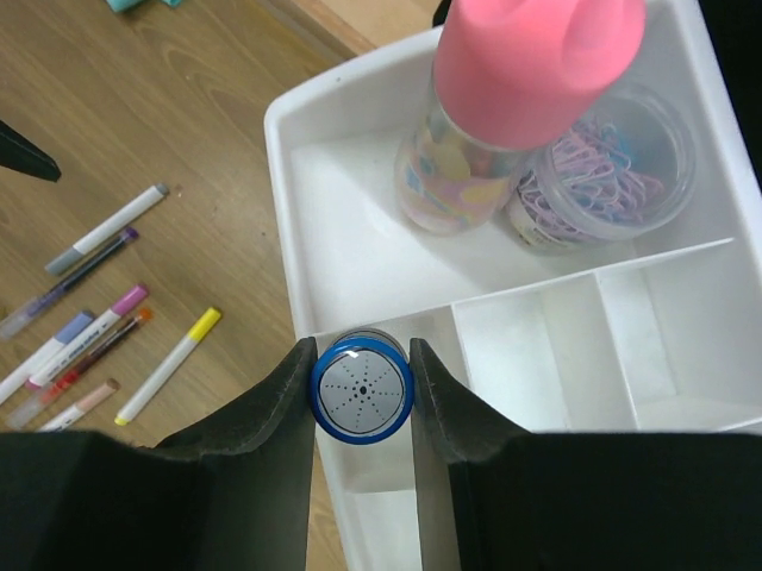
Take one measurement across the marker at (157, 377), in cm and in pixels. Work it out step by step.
Real size: about 12.3 cm
Endpoints: (118, 423), (217, 309)
Size in pixels = sqrt((217 - 118)^2 + (423 - 309)^2) = 151 px
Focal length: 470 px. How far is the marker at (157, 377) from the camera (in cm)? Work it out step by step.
Distance = focal length * real size / size in pixels = 470 * 12.3 / 151 = 38.3 cm
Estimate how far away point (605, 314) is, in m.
0.162
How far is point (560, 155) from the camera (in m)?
0.181
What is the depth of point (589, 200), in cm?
17.4
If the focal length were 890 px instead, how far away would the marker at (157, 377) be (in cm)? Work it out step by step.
Distance = focal length * real size / size in pixels = 890 * 12.3 / 151 = 72.5 cm
